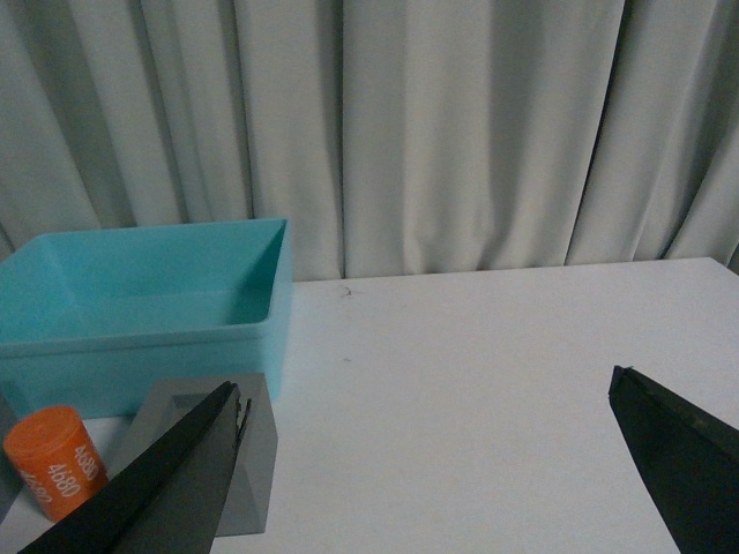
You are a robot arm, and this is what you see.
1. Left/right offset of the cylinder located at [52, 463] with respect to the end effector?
That's 231 millimeters left.
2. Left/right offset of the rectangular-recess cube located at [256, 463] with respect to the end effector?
That's 90 millimeters left.
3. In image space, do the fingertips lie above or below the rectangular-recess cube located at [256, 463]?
In the image, the fingertips are above the rectangular-recess cube located at [256, 463].
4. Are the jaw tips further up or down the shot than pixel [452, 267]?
The jaw tips are further down in the shot.
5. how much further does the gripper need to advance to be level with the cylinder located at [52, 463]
136 millimeters forward.
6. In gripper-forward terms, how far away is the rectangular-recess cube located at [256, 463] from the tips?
Close to 146 millimeters.
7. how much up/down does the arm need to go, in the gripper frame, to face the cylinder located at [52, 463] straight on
200 millimeters down in the tool frame.
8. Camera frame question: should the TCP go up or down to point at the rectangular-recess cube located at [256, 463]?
Down from the camera's view.
